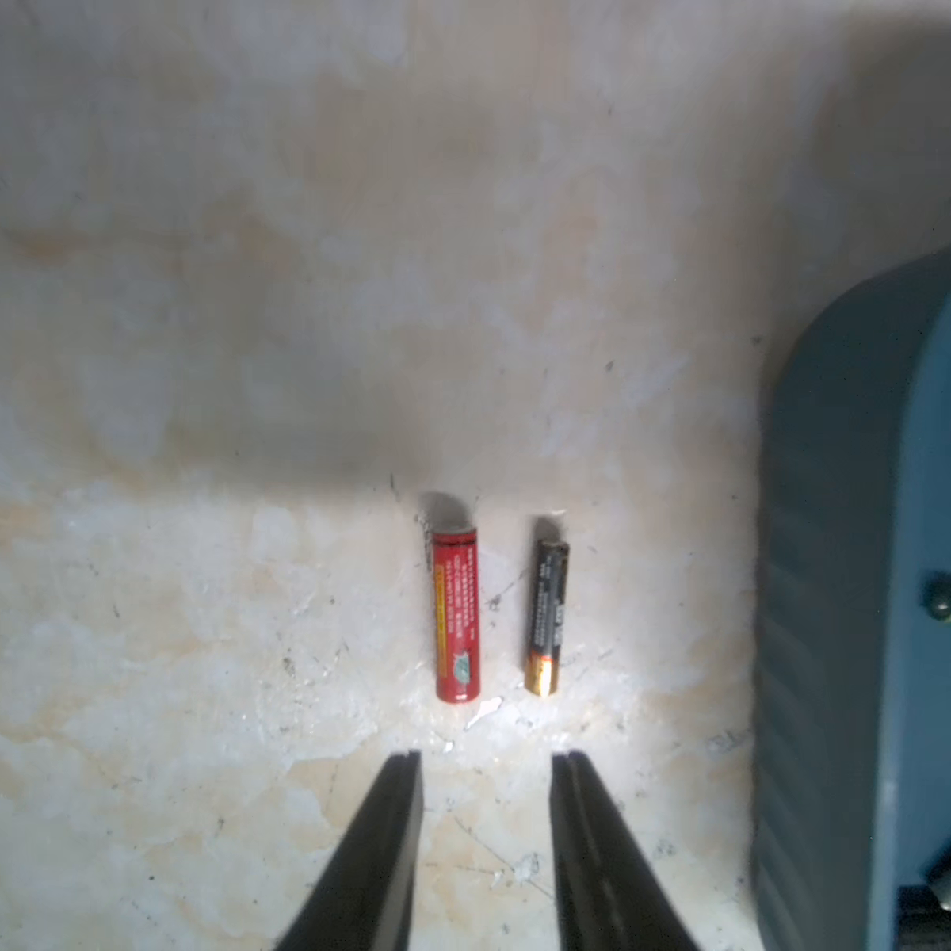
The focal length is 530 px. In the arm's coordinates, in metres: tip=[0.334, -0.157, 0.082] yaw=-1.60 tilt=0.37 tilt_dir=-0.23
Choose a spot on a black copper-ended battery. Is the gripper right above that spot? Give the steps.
Black copper-ended battery: at (543, 668)
Going straight down, the gripper lands at: (484, 640)
Offset right in the image ≈ 0.017 m
Offset up in the image ≈ -0.008 m
Image right, in the arm's axes = (cos(yaw), sin(yaw)) = (cos(-1.60), sin(-1.60)) = (-0.029, -1.000)
Image up, in the arm's axes = (-sin(yaw), cos(yaw)) = (1.000, -0.029)
Move = offset right * image right + offset up * image up = 0.017 * (-0.029, -1.000) + (-0.008) * (1.000, -0.029) = (-0.008, -0.017) m
Target = tip + move = (0.334, -0.157) + (-0.008, -0.017) = (0.326, -0.174) m
Distance to move = sqrt((-0.008)^2 + (-0.017)^2) = 0.019 m
Lined up (within 0.02 m)? 0.019 < 0.02, so yes
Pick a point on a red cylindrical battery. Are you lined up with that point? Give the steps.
Red cylindrical battery: at (452, 546)
Going straight down, the gripper lands at: (484, 640)
Offset right in the image ≈ -0.009 m
Offset up in the image ≈ 0.028 m
Image right, in the arm's axes = (cos(yaw), sin(yaw)) = (cos(-1.60), sin(-1.60)) = (-0.029, -1.000)
Image up, in the arm's axes = (-sin(yaw), cos(yaw)) = (1.000, -0.029)
Move = offset right * image right + offset up * image up = -0.009 * (-0.029, -1.000) + 0.028 * (1.000, -0.029) = (0.028, 0.008) m
Target = tip + move = (0.334, -0.157) + (0.028, 0.008) = (0.362, -0.149) m
Distance to move = sqrt(0.028^2 + 0.008^2) = 0.029 m
Lined up (within 0.02 m)? 0.029 >= 0.02, so no
